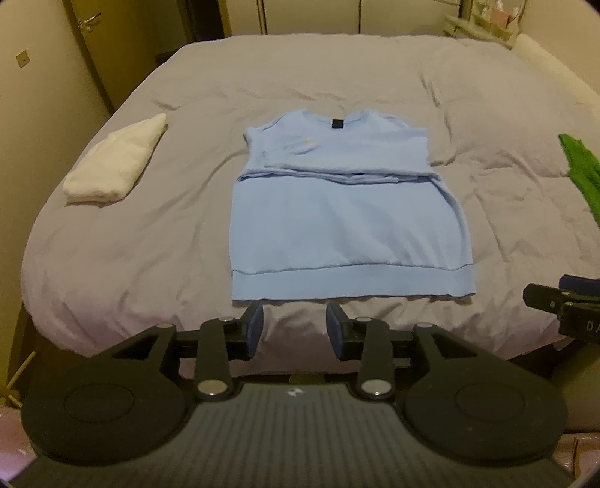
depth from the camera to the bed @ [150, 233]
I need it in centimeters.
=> Around 50.5 cm.
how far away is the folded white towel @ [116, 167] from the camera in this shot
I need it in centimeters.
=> 56.3 cm from the camera.
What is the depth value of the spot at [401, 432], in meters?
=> Estimated at 0.047 m.
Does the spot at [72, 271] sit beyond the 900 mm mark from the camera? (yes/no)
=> No.
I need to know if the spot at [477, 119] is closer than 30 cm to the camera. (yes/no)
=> No.
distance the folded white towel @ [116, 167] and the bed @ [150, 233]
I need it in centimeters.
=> They're about 22.6 cm apart.
